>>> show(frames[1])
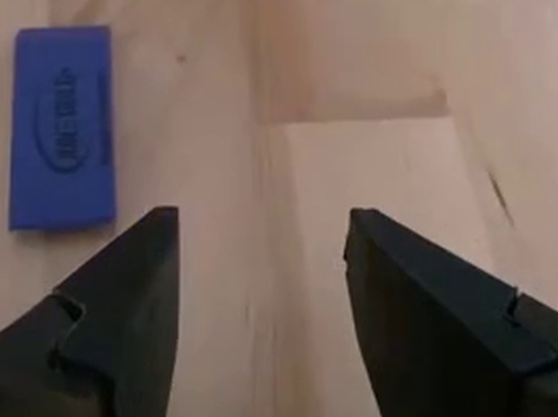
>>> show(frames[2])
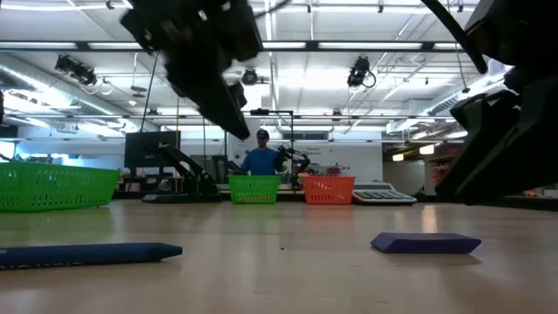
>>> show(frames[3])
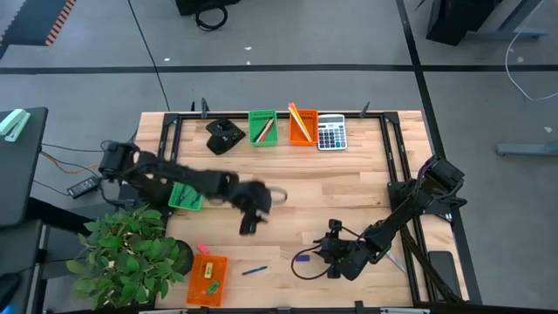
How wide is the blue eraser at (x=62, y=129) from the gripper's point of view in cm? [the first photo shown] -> Approximately 2 centimetres.
